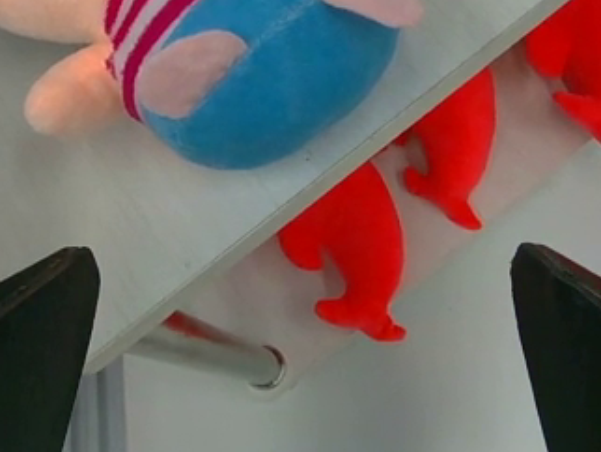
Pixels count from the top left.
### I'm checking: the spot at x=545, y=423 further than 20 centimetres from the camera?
No.

